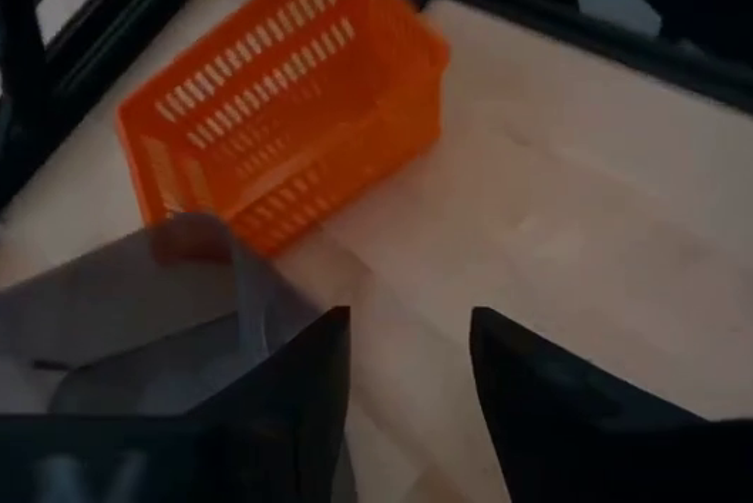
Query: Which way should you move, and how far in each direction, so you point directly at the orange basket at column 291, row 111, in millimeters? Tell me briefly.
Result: Roughly 62 mm to the left and 39 mm up.
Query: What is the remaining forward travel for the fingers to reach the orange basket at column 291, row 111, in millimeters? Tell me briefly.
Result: Looks like 187 mm.
